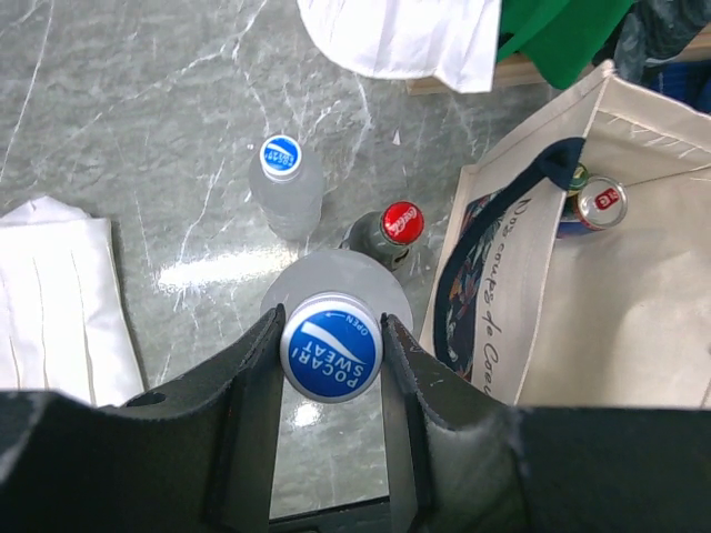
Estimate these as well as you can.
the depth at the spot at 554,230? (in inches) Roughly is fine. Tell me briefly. From the viewpoint of this photo, the spot at 554,230 is 11 inches away.
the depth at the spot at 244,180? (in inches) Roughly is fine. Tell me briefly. From the viewpoint of this photo, the spot at 244,180 is 20 inches away.
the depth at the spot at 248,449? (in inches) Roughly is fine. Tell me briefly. From the viewpoint of this photo, the spot at 248,449 is 4 inches away.
